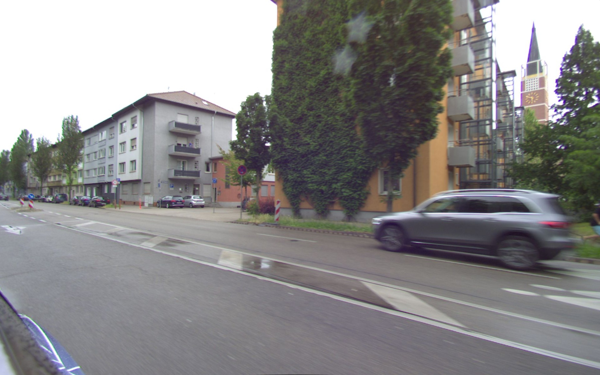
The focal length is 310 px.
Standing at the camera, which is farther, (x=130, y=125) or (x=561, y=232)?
(x=130, y=125)

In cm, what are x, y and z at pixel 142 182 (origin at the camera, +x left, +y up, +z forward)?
(2011, 57, 4091)

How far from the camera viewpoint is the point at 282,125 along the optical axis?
17593 mm

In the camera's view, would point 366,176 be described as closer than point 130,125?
Yes

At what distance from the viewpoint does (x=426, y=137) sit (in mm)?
12480

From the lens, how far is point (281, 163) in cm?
2094

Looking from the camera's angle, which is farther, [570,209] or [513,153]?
[513,153]

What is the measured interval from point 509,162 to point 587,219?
31162mm

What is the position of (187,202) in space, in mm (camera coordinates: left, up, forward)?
(13085, -1917, 37660)

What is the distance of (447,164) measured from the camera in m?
17.8

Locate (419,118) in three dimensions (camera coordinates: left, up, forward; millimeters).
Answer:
(-4445, 2373, 11201)

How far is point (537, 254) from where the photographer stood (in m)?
6.15

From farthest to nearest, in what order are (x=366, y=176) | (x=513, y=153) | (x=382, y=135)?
(x=513, y=153)
(x=366, y=176)
(x=382, y=135)

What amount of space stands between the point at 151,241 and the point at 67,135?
56.1 m

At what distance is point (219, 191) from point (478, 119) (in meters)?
31.9

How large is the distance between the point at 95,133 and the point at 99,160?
6328 millimetres

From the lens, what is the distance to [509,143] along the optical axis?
31.8m

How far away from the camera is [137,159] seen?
40939 millimetres

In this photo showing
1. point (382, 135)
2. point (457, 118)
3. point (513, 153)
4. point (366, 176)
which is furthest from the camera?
point (513, 153)

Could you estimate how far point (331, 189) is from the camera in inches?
729

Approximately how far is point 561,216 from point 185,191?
135 feet

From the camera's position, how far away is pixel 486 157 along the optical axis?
1953 cm

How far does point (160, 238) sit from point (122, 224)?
23.4ft
